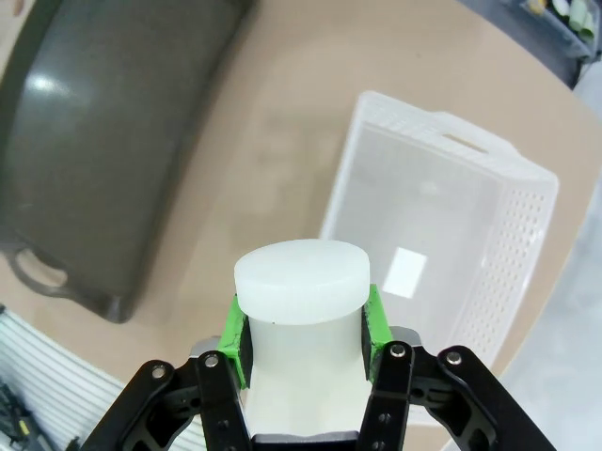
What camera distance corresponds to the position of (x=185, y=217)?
33.7 centimetres

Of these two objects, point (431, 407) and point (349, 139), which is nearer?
point (431, 407)

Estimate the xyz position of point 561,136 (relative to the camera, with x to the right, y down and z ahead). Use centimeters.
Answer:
(32.5, -12.2, 32.8)

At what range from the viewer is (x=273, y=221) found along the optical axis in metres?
0.342

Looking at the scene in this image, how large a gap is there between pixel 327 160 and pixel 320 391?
0.807 ft

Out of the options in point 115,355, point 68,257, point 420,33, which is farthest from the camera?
point 115,355

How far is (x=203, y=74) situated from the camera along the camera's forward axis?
0.302 m

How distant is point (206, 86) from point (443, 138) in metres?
0.238

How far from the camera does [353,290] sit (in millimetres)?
121

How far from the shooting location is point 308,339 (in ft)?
0.388

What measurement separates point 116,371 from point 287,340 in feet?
1.239

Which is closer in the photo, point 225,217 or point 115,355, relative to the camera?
point 225,217

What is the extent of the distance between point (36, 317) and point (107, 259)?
0.170 m

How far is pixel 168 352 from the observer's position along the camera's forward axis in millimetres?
370

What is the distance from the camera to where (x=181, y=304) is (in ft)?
1.172

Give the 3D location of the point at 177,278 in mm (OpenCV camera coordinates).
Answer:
(-134, 48, 351)

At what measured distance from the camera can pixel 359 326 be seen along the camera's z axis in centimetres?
13.1

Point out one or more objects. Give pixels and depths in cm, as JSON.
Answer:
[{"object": "frosted-white conical flask", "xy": [301, 281], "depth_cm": 11.8}]
